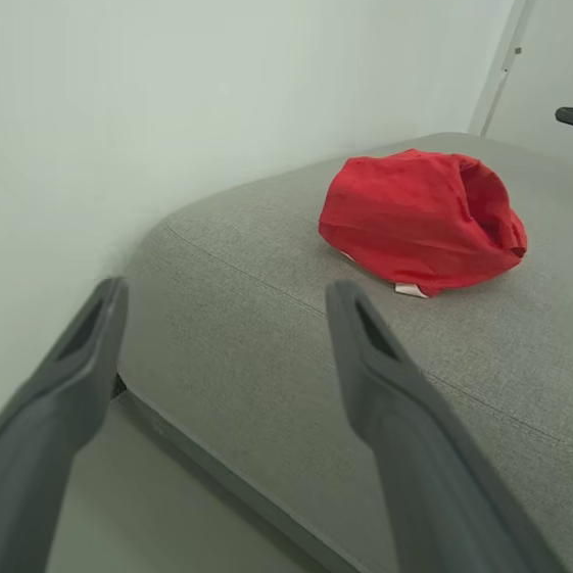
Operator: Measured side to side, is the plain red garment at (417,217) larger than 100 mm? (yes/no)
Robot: Yes
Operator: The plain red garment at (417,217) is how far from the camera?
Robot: ~17.0 in
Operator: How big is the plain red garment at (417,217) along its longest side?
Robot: ~7.2 in
